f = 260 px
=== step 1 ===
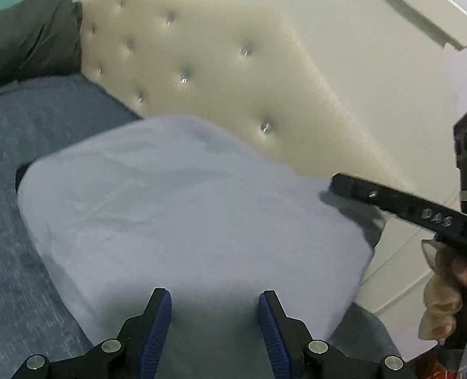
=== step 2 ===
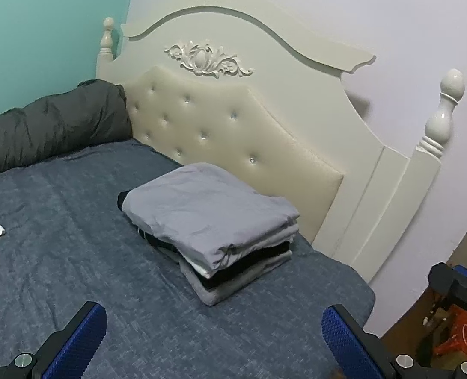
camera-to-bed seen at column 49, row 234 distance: 529 millimetres.
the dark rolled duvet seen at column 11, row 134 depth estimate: 693 millimetres.
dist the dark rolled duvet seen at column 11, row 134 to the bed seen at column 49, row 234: 499 millimetres.
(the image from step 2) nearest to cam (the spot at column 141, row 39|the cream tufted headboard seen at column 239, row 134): The cream tufted headboard seen at column 239, row 134.
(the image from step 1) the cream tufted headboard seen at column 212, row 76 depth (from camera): 441 millimetres.
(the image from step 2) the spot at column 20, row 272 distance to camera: 407 millimetres.
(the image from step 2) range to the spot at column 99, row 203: 675 millimetres.
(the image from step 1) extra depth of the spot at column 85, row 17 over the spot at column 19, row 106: 132 millimetres.
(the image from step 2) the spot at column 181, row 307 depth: 446 millimetres.
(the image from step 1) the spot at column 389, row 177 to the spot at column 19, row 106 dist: 732 millimetres.
